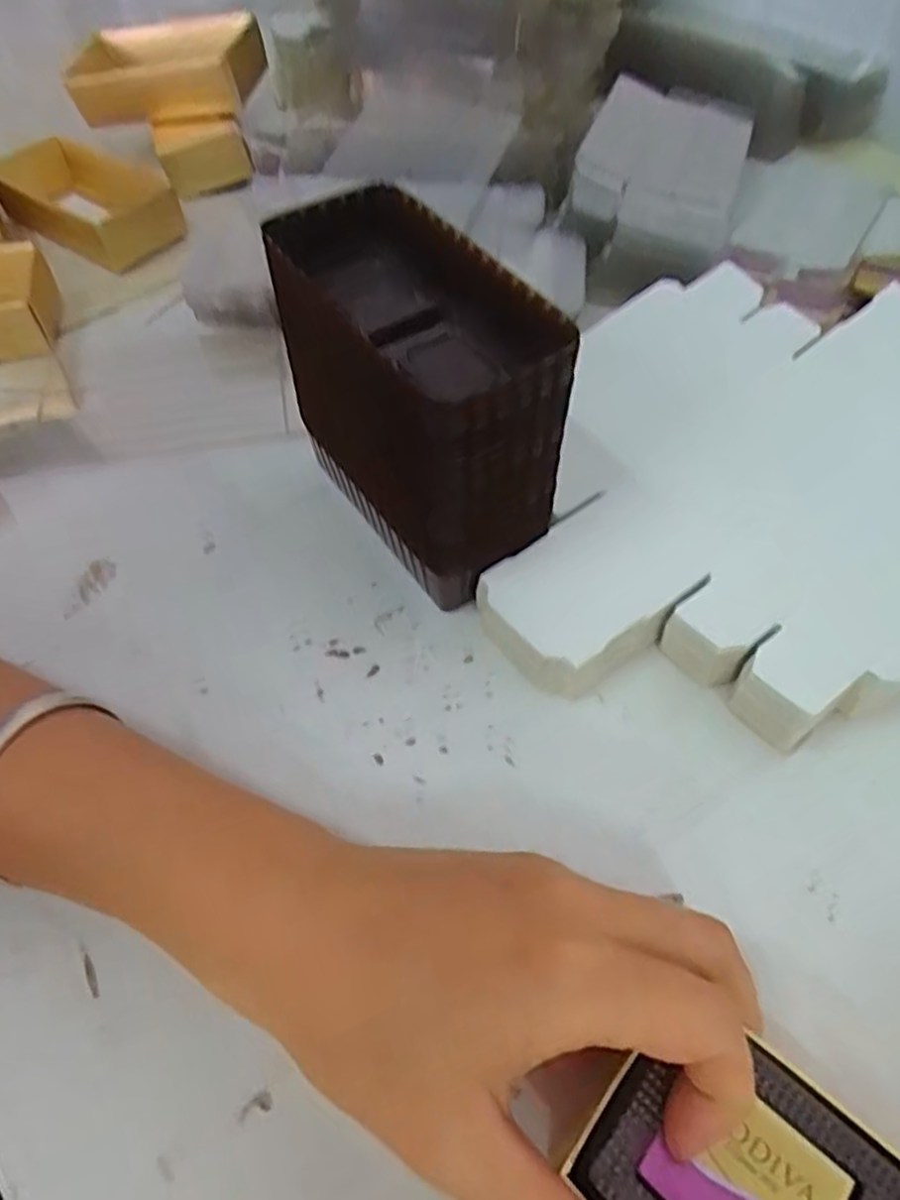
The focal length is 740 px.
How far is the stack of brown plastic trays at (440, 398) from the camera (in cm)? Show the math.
Edges: (274, 217), (541, 538)
Real size ≈ 16.0 cm
Size in pixels = √((541 − 274)² + (538 − 217)²) = 418 px
Depth = focal length × real size ÷ size in pixels = 740 × 16.0 ÷ 418 = 28.3 cm
